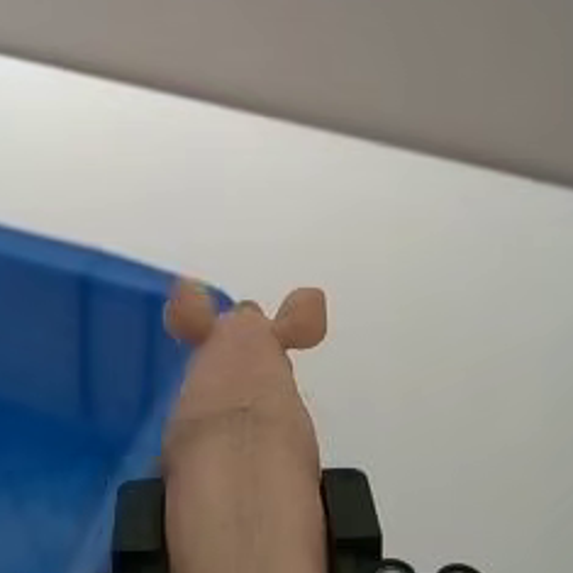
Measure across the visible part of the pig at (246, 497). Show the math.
Actual size ≈ 2.5 cm
Opposite edges: (167, 497), (318, 497)
Apparent size = 318 - 167 = 151 px
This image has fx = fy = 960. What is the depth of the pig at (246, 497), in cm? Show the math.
Depth = focal length * actual size / apparent size = 960 * 2.5 / 151 = 15.9 cm
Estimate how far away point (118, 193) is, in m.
0.468
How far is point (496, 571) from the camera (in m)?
0.315
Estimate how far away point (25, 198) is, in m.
0.460
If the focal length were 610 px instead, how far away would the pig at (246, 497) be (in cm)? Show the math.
Depth = focal length * actual size / apparent size = 610 * 2.5 / 151 = 10.1 cm
